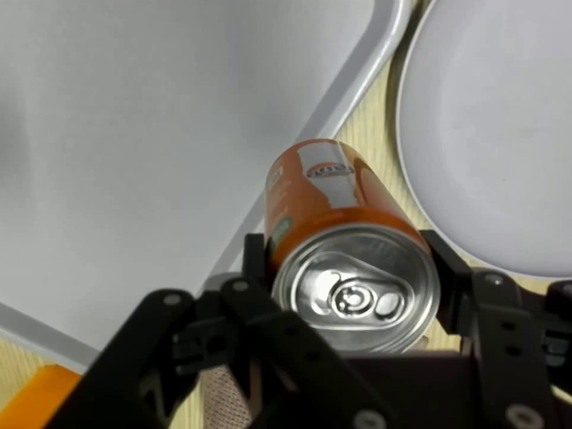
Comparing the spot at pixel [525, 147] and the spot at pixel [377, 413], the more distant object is the spot at pixel [525, 147].
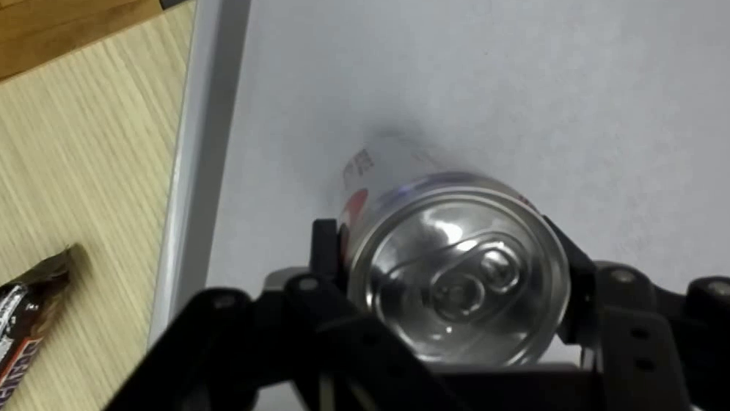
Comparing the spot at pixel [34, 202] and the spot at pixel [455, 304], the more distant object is the spot at pixel [34, 202].
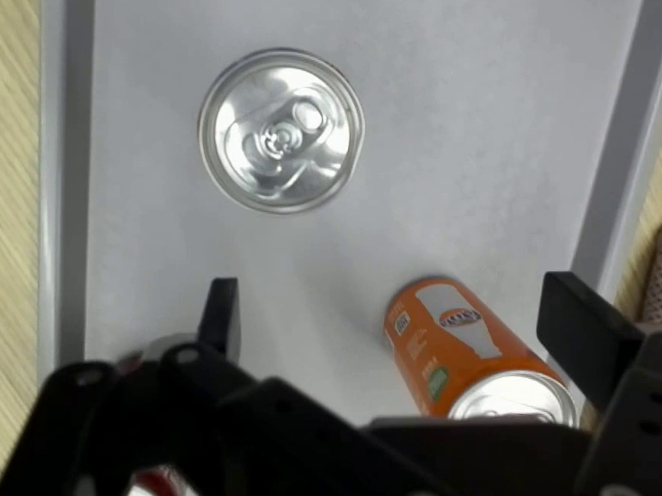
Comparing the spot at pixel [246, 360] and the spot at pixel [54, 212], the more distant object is the spot at pixel [246, 360].
